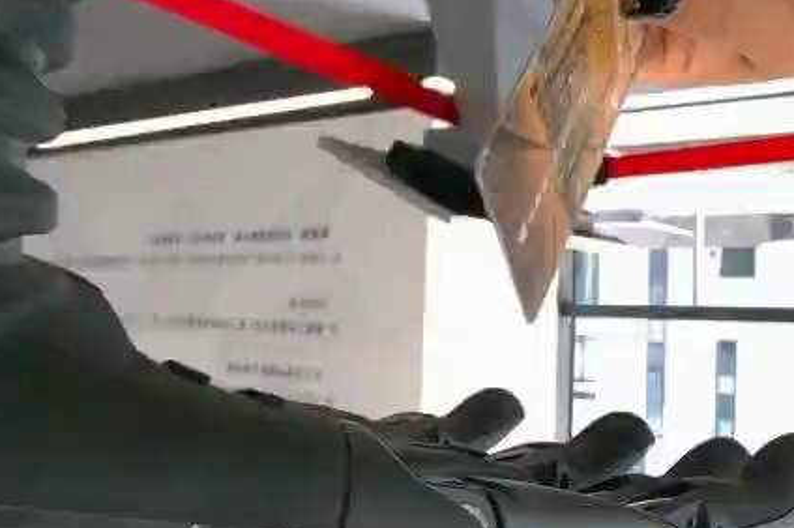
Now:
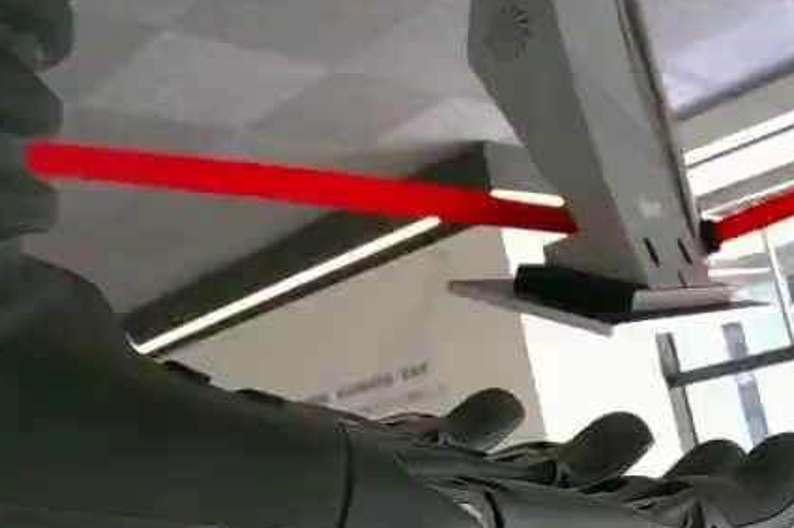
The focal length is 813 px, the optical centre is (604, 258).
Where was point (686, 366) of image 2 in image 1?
[581, 299]
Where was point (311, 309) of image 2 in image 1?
[229, 147]
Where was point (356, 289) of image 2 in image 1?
[279, 138]
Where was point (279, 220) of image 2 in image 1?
[218, 48]
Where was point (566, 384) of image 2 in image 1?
[458, 285]
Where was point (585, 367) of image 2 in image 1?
[481, 274]
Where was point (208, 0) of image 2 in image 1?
out of view
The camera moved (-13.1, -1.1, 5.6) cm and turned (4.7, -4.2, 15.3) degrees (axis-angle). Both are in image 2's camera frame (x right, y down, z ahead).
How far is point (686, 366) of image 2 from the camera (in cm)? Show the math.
Match in image 1: (581, 299)
Lens distortion: small
With the camera's turn undone = (581, 299) rotated by (-4.7, 4.2, -15.3) degrees = (661, 362)
Disparity in x = 661 − 686 = -25 px
Pixels from centre = 661 − 604 = 57 px
Depth = (focal length × move right − pixels from centre × move ahead) ÷ disparity = (813 × (-13.1) − 57 × 5.6) ÷ (-25) = (-10650.3 − 319.2) ÷ (-25) = -10969.5 ÷ (-25) = 438.8 cm
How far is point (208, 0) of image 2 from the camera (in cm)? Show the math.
Match in image 1: out of view, so can't triangulate
Depth by eye ≈ 203.8 cm
